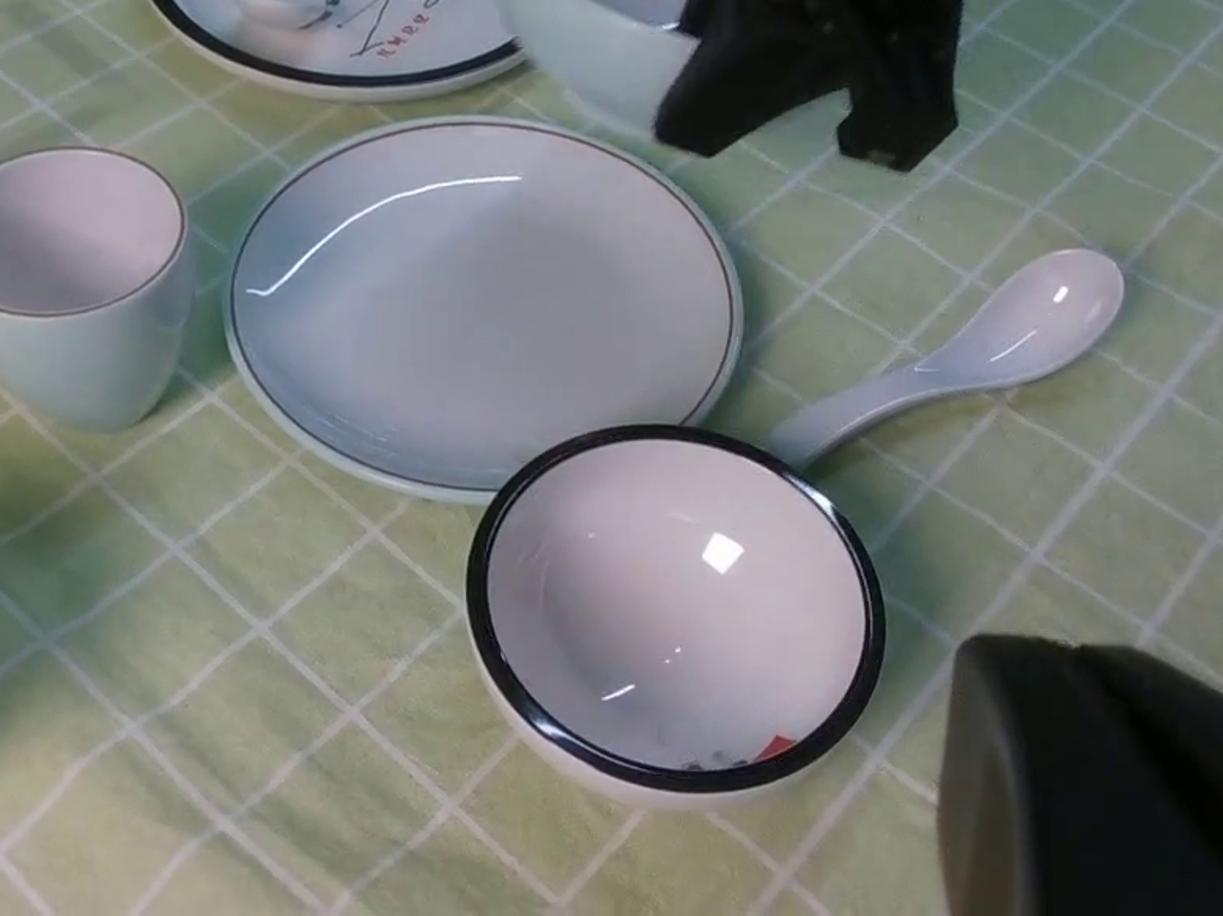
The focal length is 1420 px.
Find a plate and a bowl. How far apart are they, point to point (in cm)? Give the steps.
Plate: pixel (485, 291), depth ≈ 51.3 cm
Bowl: pixel (674, 587), depth ≈ 41.8 cm
Difference in the image plane ≈ 10.9 cm
Depth difference = 51.3 - 41.8 = 9.5 cm
Straight-line distance = √(difference in the image plane² + depth difference²) = √(10.9² + 9.5²) = 14.5 cm
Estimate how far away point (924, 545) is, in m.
0.463
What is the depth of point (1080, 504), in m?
0.478
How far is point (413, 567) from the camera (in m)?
0.445
